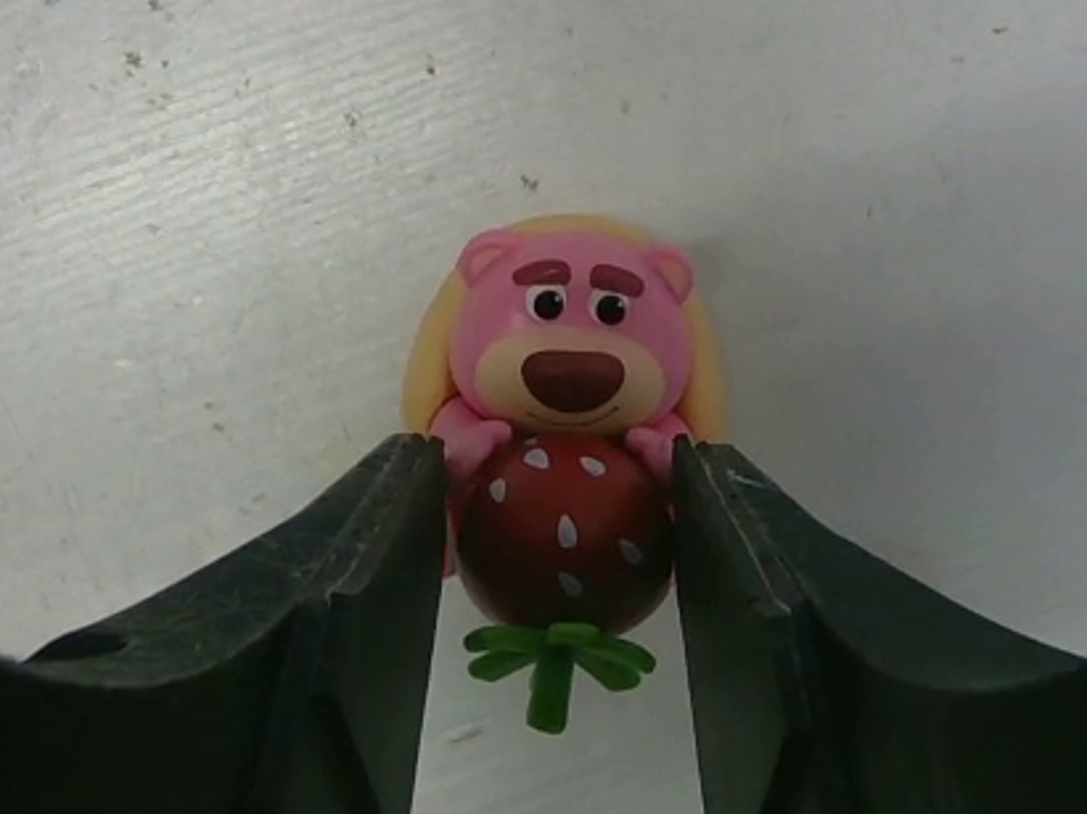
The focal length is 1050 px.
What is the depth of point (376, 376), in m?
0.179
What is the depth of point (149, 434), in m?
0.179
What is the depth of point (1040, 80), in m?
0.177
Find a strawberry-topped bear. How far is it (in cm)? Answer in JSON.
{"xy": [564, 363], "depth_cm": 15.2}
